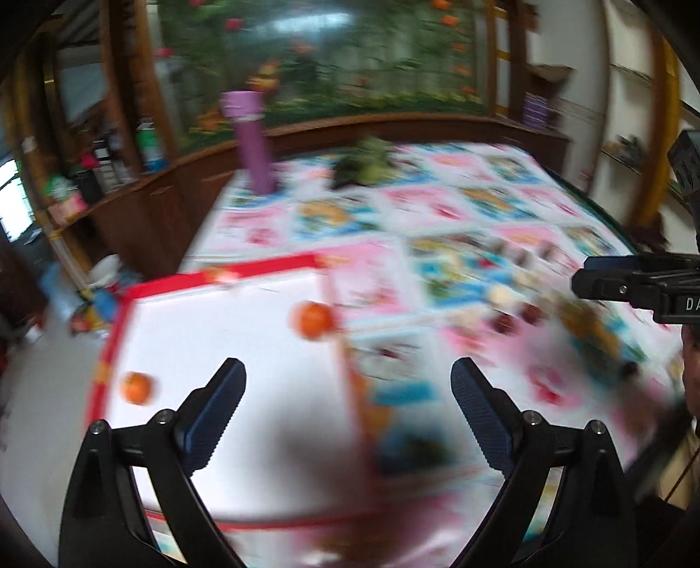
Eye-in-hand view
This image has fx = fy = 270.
Check whether the distance from the camera to the patterned tablecloth at pixel (472, 210) is below 30 inches.
Yes.
How far off is the red-edged tray at pixel (258, 267) from whoever took this picture in inches? Leave out the unit.
11.4
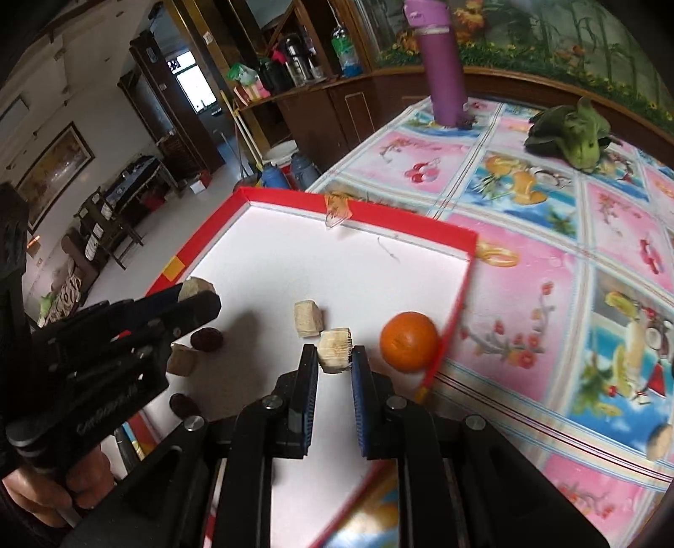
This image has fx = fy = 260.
Check whether the distance from the camera to point (175, 362) is below 10 inches.
Yes.
How far off is the tablecloth at pixel (547, 236) from whoever took this picture in inches? Leave out the unit.
6.3
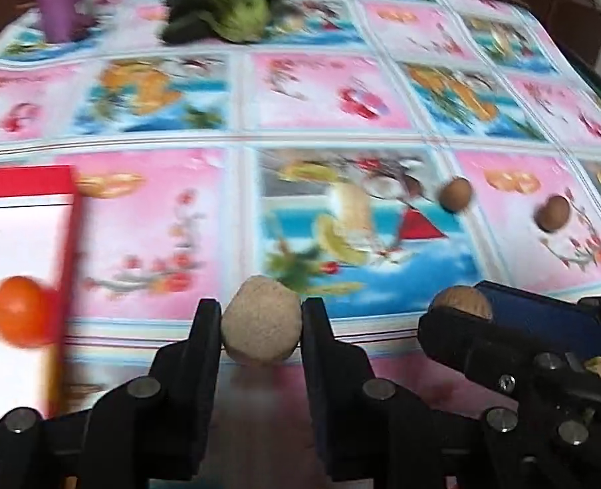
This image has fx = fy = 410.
Check whether the distance from the camera to the red tray at pixel (66, 251) is below 2.9 inches.
No.
How far off is point (259, 94) from whoever took this picture in inches? Leave out the unit.
12.0
